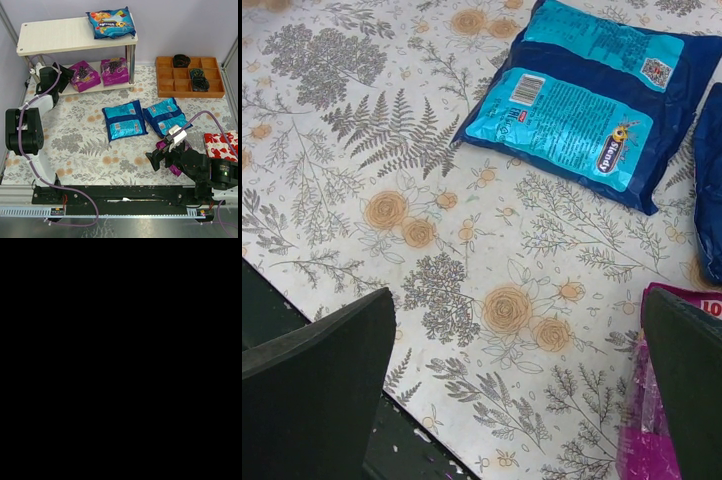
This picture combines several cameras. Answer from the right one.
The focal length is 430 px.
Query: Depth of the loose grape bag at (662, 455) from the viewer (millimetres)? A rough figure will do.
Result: 250 millimeters
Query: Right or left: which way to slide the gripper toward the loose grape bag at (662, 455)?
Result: Right
